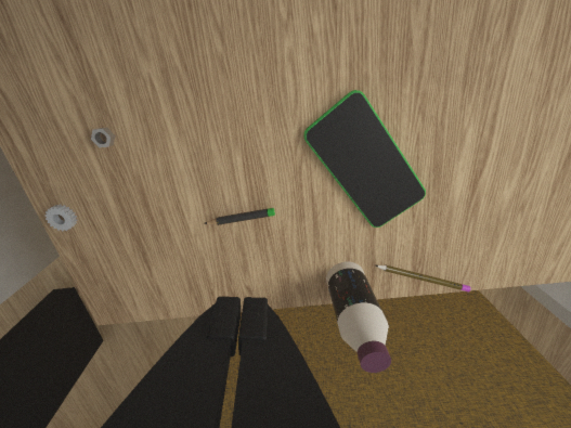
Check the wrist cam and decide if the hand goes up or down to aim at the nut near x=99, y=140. up
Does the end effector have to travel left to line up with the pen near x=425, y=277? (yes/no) no
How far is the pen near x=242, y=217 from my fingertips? roughly 0.243 m
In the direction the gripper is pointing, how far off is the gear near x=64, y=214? roughly 0.231 m
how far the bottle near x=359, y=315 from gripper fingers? roughly 0.231 m
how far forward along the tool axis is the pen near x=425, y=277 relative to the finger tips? roughly 0.233 m
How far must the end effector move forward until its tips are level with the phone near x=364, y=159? roughly 0.232 m
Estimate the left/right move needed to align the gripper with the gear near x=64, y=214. left: 0.245 m
